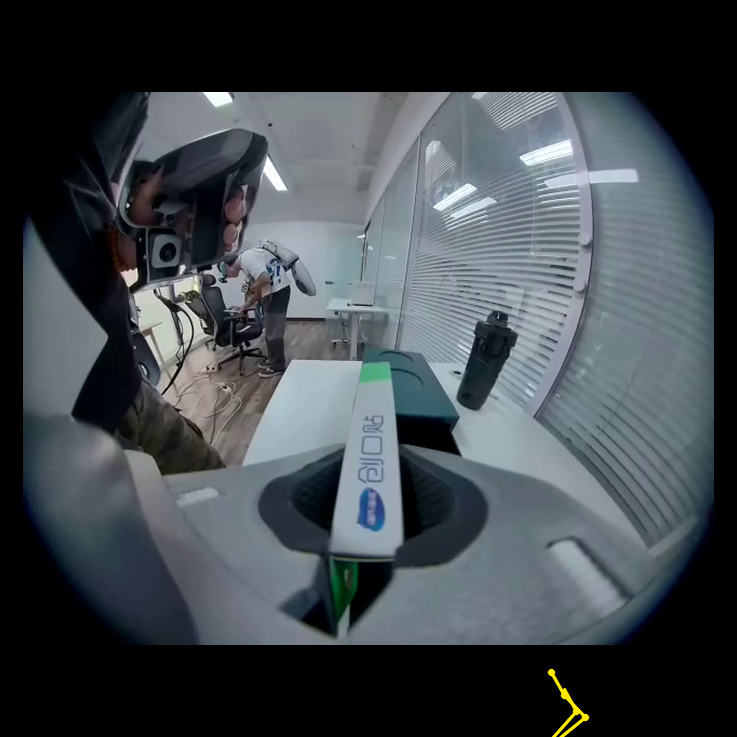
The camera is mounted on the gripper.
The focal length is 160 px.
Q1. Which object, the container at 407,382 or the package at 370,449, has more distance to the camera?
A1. The container

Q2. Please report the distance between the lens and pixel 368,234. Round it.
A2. Roughly 256 cm

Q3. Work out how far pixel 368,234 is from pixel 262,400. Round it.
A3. Roughly 318 cm

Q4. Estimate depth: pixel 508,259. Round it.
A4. Roughly 36 cm

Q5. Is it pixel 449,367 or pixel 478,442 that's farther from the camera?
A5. Pixel 449,367

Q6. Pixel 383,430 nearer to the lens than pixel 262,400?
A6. Yes

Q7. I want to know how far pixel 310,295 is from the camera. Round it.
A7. Roughly 162 cm

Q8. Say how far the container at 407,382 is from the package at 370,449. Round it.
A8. Roughly 22 cm

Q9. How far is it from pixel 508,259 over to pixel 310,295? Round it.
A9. Roughly 171 cm

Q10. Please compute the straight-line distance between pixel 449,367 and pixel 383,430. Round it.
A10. Roughly 51 cm

